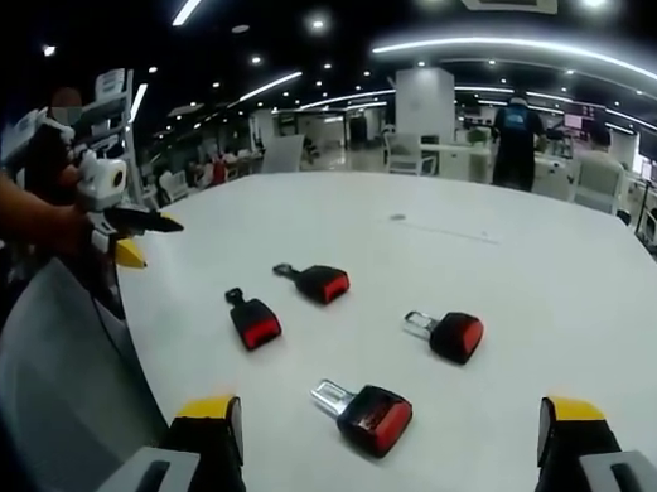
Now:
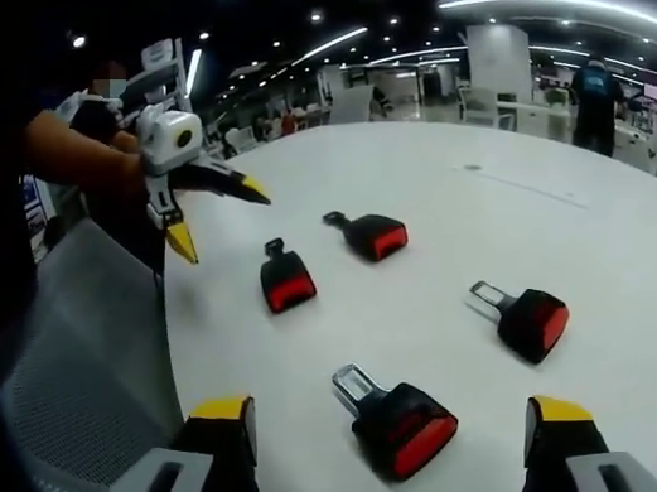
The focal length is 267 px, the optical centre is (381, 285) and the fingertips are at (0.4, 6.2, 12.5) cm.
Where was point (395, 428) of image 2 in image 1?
[368, 416]
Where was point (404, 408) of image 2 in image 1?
[372, 401]
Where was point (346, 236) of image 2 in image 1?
[296, 284]
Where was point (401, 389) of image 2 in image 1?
[367, 390]
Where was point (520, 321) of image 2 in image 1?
[445, 336]
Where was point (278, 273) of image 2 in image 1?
[248, 316]
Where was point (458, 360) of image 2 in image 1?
[403, 368]
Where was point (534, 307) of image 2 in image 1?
[454, 324]
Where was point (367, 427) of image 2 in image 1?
[348, 420]
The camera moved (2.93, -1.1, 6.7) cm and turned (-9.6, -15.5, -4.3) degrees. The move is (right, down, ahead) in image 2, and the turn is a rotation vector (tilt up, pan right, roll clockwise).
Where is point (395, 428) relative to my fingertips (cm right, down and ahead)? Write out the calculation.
Match in image 1: (368, 416)
Lens distortion: large, but it mostly cancels out here
Without the rotation = (368, 416) rotated by (9.6, 15.5, 4.3) degrees = (432, 367)
Parallax in y = 367 − 428 = -61 px
Pixels from centre = 367 − 285 = 82 px
Depth = (focal length × move down − pixels from centre × move ahead) ÷ parallax = (267 × (-1.1) − 82 × 6.7) ÷ (-61) = (-293.7 − 549.4) ÷ (-61) = -843.1 ÷ (-61) = 13.8 cm
Right of the camera ≈ 0.8 cm
Down from the camera ≈ 8.2 cm
Offset = (right, down, depth) − fingertips = (0.8, 8.2, 13.8) − (0.4, 6.2, 12.5) = (0.4, 2.0, 1.3) cm
Between the fingers? no
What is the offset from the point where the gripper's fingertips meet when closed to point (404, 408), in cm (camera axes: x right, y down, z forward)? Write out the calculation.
Match in image 1: (372, 401)
Lens distortion: small
Without the rotation = (372, 401) rotated by (9.6, 15.5, 4.3) degrees = (437, 355)
Parallax in y = 355 − 408 = -53 px
Pixels from centre = 355 − 285 = 70 px
Depth = (focal length × move down − pixels from centre × move ahead) ÷ parallax = (267 × (-1.1) − 70 × 6.7) ÷ (-53) = (-293.7 − 469) ÷ (-53) = -762.7 ÷ (-53) = 14.4 cm
Right of the camera ≈ 1.3 cm
Down from the camera ≈ 7.1 cm
Offset = (right, down, depth) − fingertips = (1.3, 7.1, 14.4) − (0.4, 6.2, 12.5) = (0.9, 0.9, 1.9) cm
Between the fingers? no
